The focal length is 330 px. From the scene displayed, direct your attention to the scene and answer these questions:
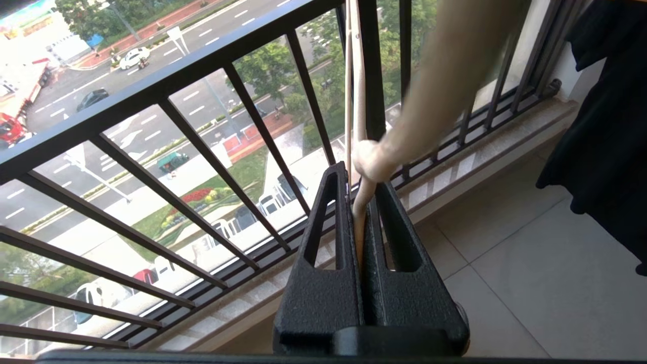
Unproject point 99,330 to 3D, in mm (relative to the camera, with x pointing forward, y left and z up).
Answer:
(976, 685, -428)

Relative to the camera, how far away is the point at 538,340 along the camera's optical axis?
1063mm

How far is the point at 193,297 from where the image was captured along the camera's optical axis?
1.013 m

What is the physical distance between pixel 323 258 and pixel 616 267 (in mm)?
1018

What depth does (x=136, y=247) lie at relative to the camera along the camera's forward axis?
800 mm

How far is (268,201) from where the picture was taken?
0.913 metres

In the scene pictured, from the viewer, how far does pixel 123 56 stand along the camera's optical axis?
0.511 meters

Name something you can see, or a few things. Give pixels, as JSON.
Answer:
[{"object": "hanger", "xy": [358, 222]}]

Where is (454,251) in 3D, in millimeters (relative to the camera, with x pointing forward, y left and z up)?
(1215, -478, -234)

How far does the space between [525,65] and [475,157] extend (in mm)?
360

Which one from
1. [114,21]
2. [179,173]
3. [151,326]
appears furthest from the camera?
[151,326]

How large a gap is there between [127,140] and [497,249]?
1.205 metres

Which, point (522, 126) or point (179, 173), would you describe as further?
point (522, 126)

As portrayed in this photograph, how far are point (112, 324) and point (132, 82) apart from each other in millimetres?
818

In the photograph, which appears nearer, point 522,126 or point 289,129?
point 289,129

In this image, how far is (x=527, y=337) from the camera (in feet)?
3.514

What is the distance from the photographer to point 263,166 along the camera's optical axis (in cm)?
79.9

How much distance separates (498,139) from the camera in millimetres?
1158
